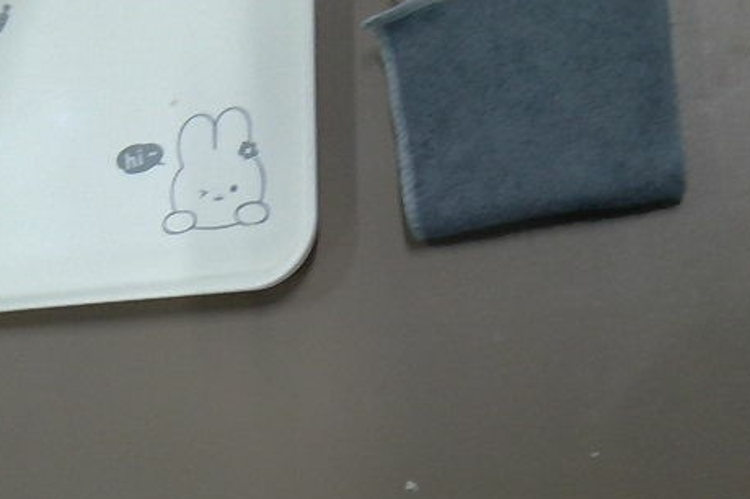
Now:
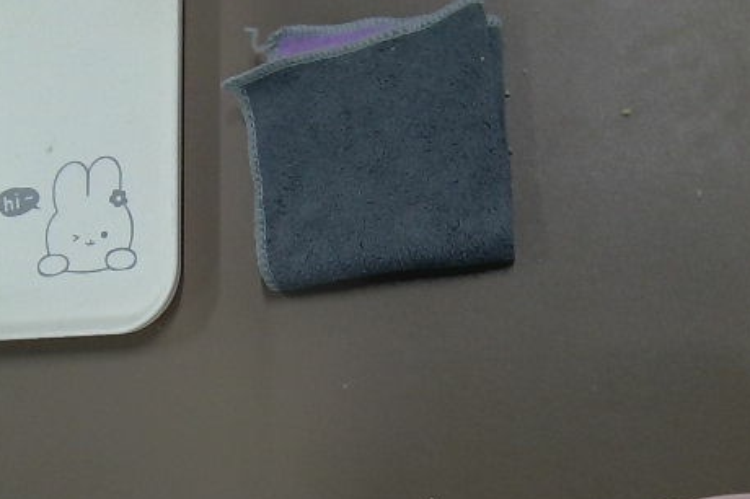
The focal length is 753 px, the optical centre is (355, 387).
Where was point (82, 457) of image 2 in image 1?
[215, 418]
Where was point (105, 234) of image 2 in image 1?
[234, 187]
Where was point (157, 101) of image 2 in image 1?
[287, 48]
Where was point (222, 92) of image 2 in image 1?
[358, 34]
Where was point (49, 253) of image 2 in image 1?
[175, 210]
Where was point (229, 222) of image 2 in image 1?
[367, 170]
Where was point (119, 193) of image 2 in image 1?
[249, 145]
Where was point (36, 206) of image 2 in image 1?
[160, 162]
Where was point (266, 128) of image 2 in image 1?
[408, 69]
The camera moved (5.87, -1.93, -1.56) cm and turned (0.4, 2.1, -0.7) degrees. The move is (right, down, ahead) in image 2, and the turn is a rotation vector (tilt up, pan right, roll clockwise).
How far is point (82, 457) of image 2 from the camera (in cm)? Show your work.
Same point in image 1: (215, 418)
Lens distortion: small
With the camera's turn undone = (215, 418) rotated by (-0.4, -2.1, 0.7) degrees = (186, 422)
Disparity in x = 186 - 82 = 104 px
Pixels from centre = 186 - 355 = -169 px
Depth = (focal length * move right - pixels from centre * move ahead) / disparity = (753 * 5.87 - (-169) * (-1.56)) / 104 = (4420.11 - 263.64) / 104 = 4156.47 / 104 = 40.0 cm
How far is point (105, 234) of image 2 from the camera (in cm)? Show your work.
Same point in image 1: (234, 187)
Lens distortion: small
With the camera's turn undone = (234, 187) rotated by (-0.4, -2.1, 0.7) degrees = (208, 190)
Disparity in x = 208 - 105 = 103 px
Pixels from centre = 208 - 355 = -147 px
Depth = (focal length * move right - pixels from centre * move ahead) / disparity = (753 * 5.87 - (-147) * (-1.56)) / 103 = (4420.11 - 229.32) / 103 = 4190.79 / 103 = 40.7 cm
